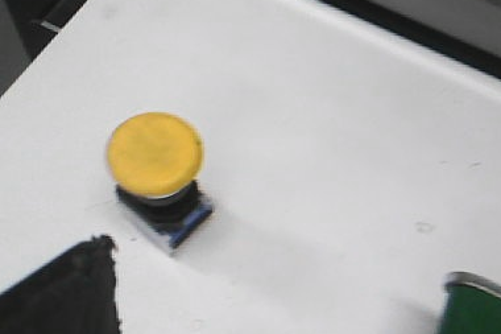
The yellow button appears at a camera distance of 261 millimetres.
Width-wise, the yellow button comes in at 37 millimetres.
